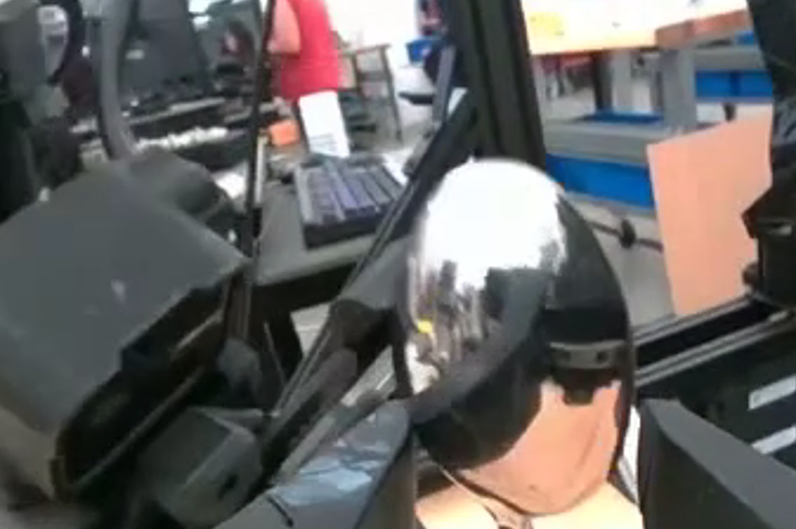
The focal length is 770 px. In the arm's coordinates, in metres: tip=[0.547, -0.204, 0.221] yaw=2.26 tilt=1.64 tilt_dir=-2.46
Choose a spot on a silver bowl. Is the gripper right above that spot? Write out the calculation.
Silver bowl: at (509, 317)
Going straight down, the gripper lands at: (528, 444)
Error right in the picture ≈ 0.001 m
Error up in the picture ≈ -0.005 m (measured parallel to the ground, though from here the point appears above the landing spot)
Picture right, in the arm's axes = (cos(yaw), sin(yaw)) = (cos(2.26), sin(2.26)) = (-0.636, 0.772)
Picture up, in the arm's axes = (-sin(yaw), cos(yaw)) = (-0.772, -0.636)
Move = error right × picture right + error up × picture up = 0.001 × (-0.636, 0.772) + (-0.005) × (-0.772, -0.636) = (0.003, 0.004) m
New position = tip + move = (0.547, -0.204) + (0.003, 0.004) = (0.550, -0.200) m
Length of the move = √(0.003² + 0.004²) = 0.005 m
Lined up (within 0.02 m)? 0.005 < 0.02, so yes
